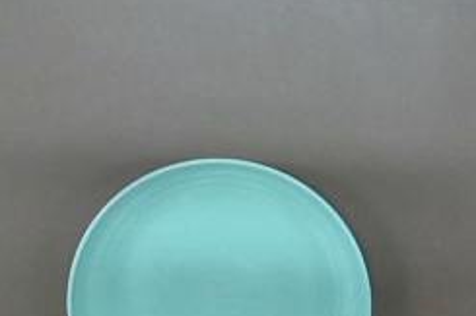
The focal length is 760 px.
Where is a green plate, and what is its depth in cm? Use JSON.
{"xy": [220, 284], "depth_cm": 51.0}
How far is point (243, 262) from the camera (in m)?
0.507
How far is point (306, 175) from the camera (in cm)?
50.3
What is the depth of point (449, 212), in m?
0.504
